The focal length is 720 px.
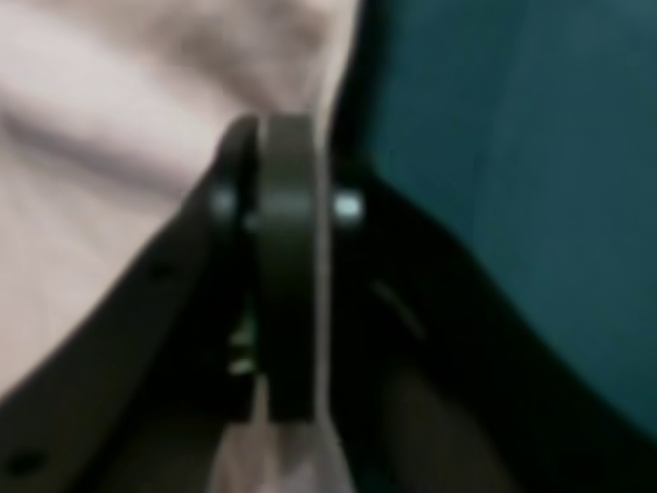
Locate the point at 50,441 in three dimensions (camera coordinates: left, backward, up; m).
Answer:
(0.023, -0.059, -0.016)

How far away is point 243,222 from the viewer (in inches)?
3.68

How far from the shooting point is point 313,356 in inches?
3.82

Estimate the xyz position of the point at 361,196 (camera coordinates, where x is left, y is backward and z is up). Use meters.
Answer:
(-0.004, -0.094, 0.007)

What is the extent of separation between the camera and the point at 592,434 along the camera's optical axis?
0.063 m

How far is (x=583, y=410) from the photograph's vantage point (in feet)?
0.216

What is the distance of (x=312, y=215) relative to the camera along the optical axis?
0.301 feet

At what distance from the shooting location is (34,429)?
61 millimetres

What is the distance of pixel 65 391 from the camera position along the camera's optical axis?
6.5cm

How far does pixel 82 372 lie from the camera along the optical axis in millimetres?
68

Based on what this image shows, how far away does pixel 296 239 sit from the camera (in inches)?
3.59
